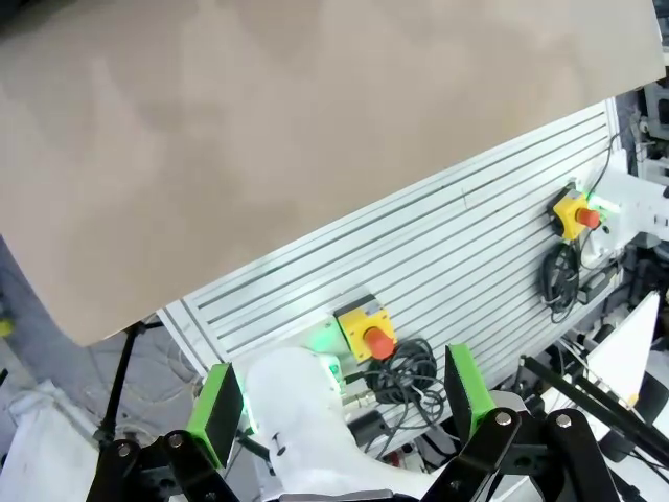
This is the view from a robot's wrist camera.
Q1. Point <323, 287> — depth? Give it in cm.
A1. 59.7 cm.

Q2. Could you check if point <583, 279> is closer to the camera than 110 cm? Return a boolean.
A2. True

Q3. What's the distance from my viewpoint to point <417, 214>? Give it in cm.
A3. 60.9 cm.

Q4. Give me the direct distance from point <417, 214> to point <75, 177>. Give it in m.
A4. 0.493 m.

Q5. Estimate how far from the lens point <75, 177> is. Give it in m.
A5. 0.306 m.

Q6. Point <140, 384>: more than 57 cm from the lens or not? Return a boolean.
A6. True

